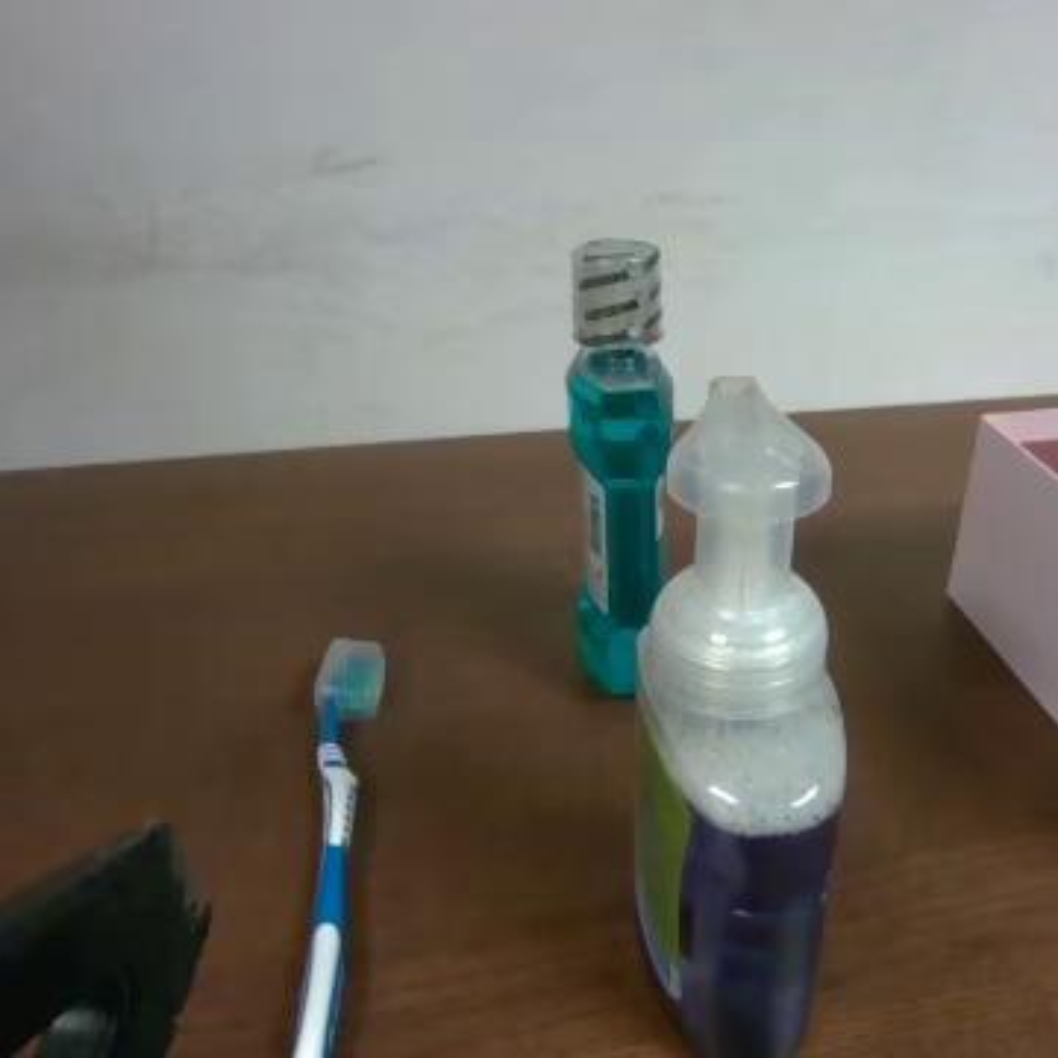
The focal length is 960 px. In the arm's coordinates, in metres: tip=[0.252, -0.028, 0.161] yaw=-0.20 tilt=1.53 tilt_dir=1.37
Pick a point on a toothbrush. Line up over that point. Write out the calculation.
Toothbrush: at (348, 689)
Where the gripper would land: below the image
Error right in the image: about -0.120 m
Error up in the image: about 0.228 m
Image right, in the arm's axes = (cos(yaw), sin(yaw)) = (cos(-0.20), sin(-0.20)) = (0.980, -0.199)
Image up, in the arm's axes = (-sin(yaw), cos(yaw)) = (0.199, 0.980)
Move = error right * image right + error up * image up = -0.120 * (0.980, -0.199) + 0.228 * (0.199, 0.980) = (-0.072, 0.247) m
Target = tip + move = (0.252, -0.028) + (-0.072, 0.247) = (0.180, 0.219) m
Length of the move = sqrt((-0.072)^2 + 0.247^2) = 0.257 m
Lined up before the move (within 0.02 m)? 0.257 >= 0.02, so no
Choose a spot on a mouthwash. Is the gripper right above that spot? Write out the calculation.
Mouthwash: at (615, 377)
Where the gripper would land: below the image
Error right in the image: about -0.016 m
Error up in the image: about 0.255 m
Image right, in the arm's axes = (cos(yaw), sin(yaw)) = (cos(-0.20), sin(-0.20)) = (0.980, -0.199)
Image up, in the arm's axes = (-sin(yaw), cos(yaw)) = (0.199, 0.980)
Move = error right * image right + error up * image up = -0.016 * (0.980, -0.199) + 0.255 * (0.199, 0.980) = (0.035, 0.253) m
Target = tip + move = (0.252, -0.028) + (0.035, 0.253) = (0.287, 0.225) m
Length of the move = sqrt(0.035^2 + 0.253^2) = 0.255 m
Lined up (within 0.02 m)? 0.255 >= 0.02, so no
